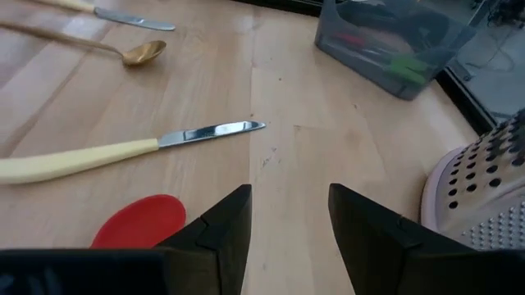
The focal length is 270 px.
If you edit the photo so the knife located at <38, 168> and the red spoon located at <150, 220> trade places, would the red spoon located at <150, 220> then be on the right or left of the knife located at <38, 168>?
left
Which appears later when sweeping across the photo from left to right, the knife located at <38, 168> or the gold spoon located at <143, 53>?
the gold spoon
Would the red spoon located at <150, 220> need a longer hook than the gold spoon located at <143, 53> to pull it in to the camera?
no
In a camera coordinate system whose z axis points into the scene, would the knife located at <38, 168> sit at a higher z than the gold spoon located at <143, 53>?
no
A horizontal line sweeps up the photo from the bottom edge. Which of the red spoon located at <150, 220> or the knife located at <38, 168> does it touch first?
the red spoon
